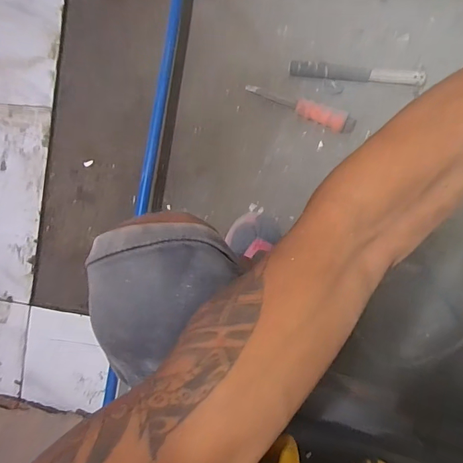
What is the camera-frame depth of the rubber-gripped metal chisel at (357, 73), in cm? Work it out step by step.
Edges: (288, 67), (425, 80)
Actual span parallel to the image plane ≈ 23.6 cm
Span in pixels = √((425 - 288)² + (80 - 67)²) = 138 px
Focal length ≈ 380 px
Distance = focal length · actual span / span in pixels = 380 · 23.6 / 138 = 65.0 cm
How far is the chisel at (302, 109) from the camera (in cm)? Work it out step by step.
Edges: (245, 89), (354, 126)
Actual span parallel to the image plane ≈ 20.5 cm
Span in pixels = √((354 - 245)² + (126 - 89)²) = 115 px
Distance = focal length · actual span / span in pixels = 380 · 20.5 / 115 = 67.7 cm
